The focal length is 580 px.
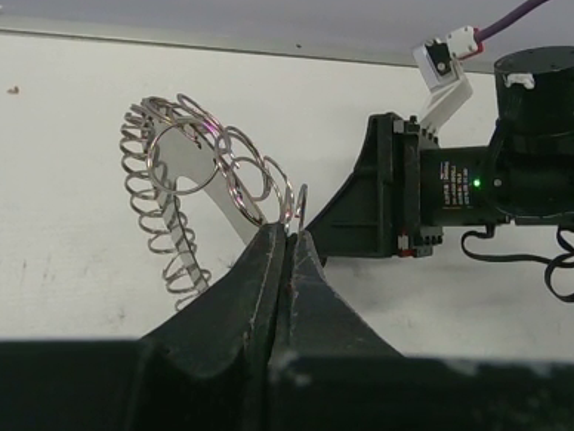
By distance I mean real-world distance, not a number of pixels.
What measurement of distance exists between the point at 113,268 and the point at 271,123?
0.685 feet

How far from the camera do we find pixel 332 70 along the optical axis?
24.48 inches

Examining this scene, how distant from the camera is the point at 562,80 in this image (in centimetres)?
31.2

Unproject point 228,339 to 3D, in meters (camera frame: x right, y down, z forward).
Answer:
(-0.008, 0.016, 0.079)

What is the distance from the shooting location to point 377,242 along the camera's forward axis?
400mm

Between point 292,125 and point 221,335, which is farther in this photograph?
point 292,125

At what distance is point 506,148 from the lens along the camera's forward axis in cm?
35.9

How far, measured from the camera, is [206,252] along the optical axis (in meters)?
0.463

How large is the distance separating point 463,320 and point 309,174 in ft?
0.605

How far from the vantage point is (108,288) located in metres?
0.428

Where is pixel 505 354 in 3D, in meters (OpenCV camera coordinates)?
(0.180, 0.114, 0.480)

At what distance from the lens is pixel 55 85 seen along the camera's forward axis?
0.518 metres

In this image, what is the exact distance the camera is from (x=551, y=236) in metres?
0.566

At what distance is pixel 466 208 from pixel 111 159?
0.289 metres

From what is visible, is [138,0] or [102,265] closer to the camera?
[102,265]

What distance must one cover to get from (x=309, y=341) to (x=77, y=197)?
420mm

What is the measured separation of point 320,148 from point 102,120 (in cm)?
19.9

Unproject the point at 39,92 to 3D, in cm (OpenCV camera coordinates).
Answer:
(-21.7, -10.8, 50.9)

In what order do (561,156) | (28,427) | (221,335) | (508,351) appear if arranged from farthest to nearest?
(508,351) → (561,156) → (221,335) → (28,427)

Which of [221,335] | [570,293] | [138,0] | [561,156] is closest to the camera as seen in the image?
[221,335]

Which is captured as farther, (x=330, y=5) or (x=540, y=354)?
(x=330, y=5)

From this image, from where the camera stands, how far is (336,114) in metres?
0.586

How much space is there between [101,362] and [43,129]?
501 mm
